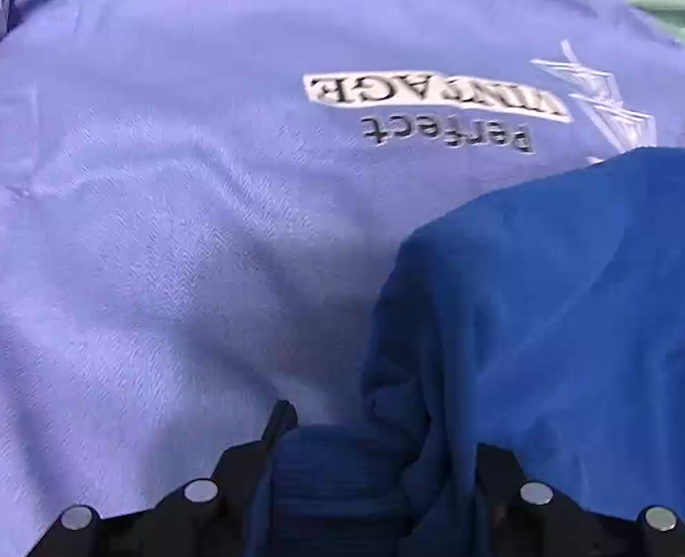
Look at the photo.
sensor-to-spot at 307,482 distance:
4.2 in
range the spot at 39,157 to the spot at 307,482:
8.9 in
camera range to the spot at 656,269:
7.3 in
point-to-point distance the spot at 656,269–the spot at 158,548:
9.5 in
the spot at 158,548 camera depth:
2.4 in
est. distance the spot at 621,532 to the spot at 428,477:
2.1 in
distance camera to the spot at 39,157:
7.7 in
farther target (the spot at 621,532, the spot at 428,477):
The spot at 428,477
